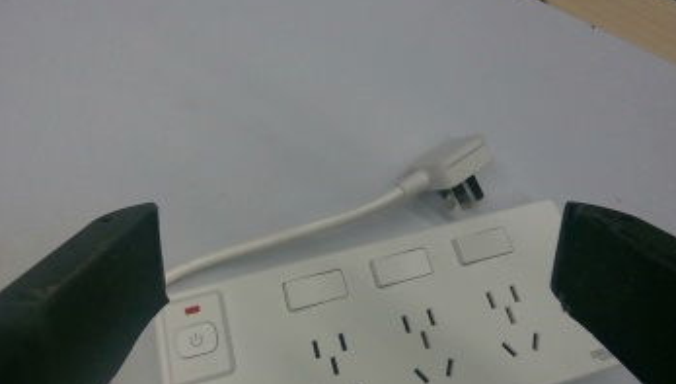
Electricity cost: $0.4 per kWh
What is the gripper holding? It doesn't appear to be holding anything, as its jaws are apart.
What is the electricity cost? The electricity cost is $0.4 per kWh.
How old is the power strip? I can't tell its age from the photo.
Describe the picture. A white power strip with its cord and plug lies on a pale surface, with two dark gripper jaws at the sides of the view.
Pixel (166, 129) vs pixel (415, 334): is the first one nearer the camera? No.
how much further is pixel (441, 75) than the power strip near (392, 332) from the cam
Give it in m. 0.087 meters.
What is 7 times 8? It's 56.
